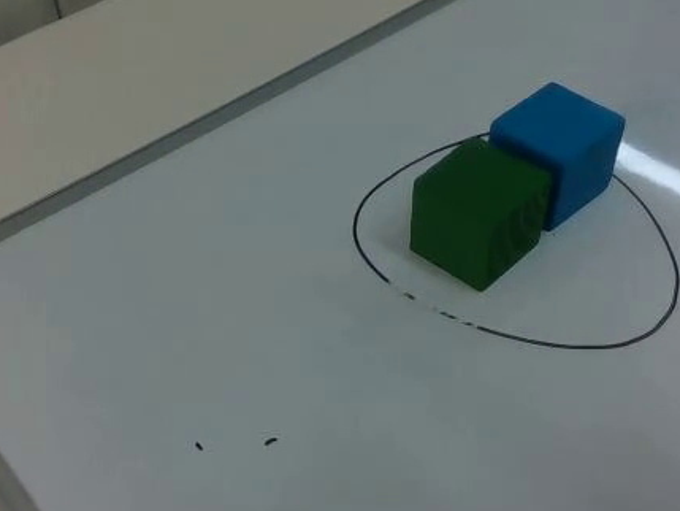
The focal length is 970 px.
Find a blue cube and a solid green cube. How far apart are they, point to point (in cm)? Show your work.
Blue cube: pixel (557, 129), depth ≈ 50.6 cm
Solid green cube: pixel (481, 200), depth ≈ 47.6 cm
Gap in the image plane ≈ 6.1 cm
Depth gap = 50.6 - 47.6 = 3.0 cm
Distance = √(gap in the image plane² + depth gap²) = √(6.1² + 3.0²) = 6.8 cm
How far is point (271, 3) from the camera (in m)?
0.712
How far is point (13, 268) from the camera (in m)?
0.550
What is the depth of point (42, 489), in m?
0.453
